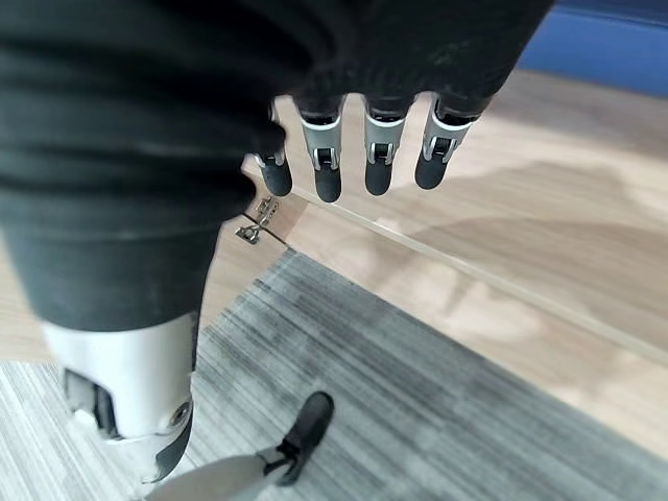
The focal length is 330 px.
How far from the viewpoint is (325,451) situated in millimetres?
634

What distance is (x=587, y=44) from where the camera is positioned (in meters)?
0.172

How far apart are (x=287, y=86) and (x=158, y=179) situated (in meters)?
0.038

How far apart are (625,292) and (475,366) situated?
18.48 inches

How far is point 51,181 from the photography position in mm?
76

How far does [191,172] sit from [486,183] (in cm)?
18.9

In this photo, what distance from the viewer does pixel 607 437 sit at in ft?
1.621

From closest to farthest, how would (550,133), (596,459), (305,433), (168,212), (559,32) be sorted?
1. (168,212)
2. (559,32)
3. (550,133)
4. (596,459)
5. (305,433)

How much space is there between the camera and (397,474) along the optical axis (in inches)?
22.80

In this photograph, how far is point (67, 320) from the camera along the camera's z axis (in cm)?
11.3

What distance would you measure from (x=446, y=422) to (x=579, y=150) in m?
0.520

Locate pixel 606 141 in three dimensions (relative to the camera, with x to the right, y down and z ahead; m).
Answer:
(0.168, -0.072, 0.188)

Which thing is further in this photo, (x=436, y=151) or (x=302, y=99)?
(x=436, y=151)

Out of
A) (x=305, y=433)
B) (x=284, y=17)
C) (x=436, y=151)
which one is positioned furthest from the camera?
(x=305, y=433)

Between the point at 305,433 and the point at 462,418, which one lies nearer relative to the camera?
the point at 462,418

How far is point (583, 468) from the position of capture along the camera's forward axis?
19.48 inches

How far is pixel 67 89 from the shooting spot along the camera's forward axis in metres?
0.063

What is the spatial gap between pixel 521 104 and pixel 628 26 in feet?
0.211

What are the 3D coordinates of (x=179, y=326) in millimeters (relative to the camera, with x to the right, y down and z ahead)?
(-58, 25, 138)

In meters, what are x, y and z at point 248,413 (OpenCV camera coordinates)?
(-0.149, 0.319, 0.710)

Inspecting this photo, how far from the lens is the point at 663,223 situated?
16.8cm

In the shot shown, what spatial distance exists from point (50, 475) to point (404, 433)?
0.930m

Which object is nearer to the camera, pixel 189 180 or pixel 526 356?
pixel 189 180
